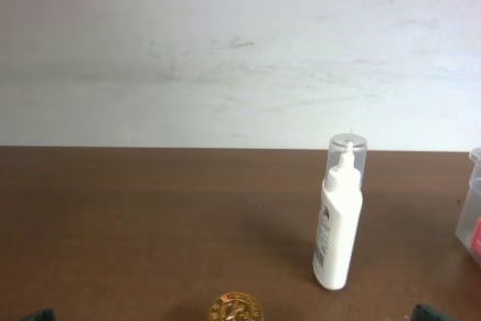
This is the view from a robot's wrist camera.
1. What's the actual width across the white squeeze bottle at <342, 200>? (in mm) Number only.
32
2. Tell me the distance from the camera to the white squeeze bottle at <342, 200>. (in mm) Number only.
295
